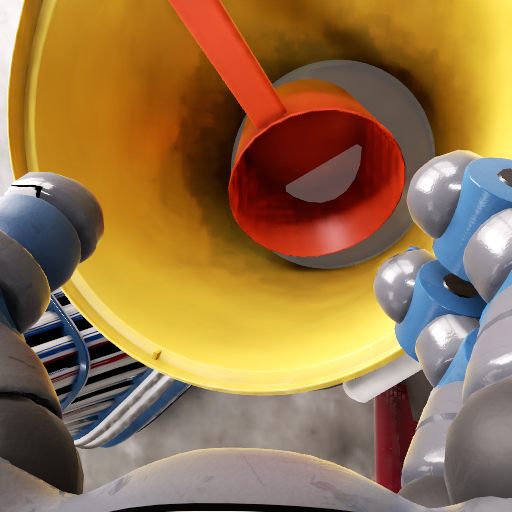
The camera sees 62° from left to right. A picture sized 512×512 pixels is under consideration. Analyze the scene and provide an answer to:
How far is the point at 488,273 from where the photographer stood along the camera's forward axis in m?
0.08

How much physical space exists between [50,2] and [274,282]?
0.26m

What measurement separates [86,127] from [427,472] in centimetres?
29.4

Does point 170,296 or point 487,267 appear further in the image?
point 170,296

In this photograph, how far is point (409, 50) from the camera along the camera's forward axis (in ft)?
1.08

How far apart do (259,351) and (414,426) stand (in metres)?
0.59

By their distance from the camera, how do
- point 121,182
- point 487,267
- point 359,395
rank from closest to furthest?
point 487,267, point 359,395, point 121,182

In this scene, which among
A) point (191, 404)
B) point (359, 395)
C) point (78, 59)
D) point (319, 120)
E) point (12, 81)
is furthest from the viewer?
point (191, 404)

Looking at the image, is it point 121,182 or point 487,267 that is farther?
point 121,182

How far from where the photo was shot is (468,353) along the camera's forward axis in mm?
90

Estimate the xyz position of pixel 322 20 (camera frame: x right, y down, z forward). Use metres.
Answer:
(0.055, -0.194, 0.350)

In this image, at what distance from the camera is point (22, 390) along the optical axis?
61 millimetres

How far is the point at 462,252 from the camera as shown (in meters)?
0.09

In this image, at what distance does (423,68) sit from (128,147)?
237 millimetres

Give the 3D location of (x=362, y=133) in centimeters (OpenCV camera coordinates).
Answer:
(10.2, -11.7, 40.7)

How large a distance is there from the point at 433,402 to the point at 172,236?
0.944 ft

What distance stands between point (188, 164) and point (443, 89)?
0.728 feet

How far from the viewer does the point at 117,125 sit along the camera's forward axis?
31.9 cm

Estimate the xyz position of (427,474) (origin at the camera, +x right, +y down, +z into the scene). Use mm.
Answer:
(31, 39, 76)

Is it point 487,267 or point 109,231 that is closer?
point 487,267

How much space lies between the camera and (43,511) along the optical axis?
0.04 m

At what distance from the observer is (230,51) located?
0.28m

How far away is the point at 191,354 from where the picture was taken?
0.794ft
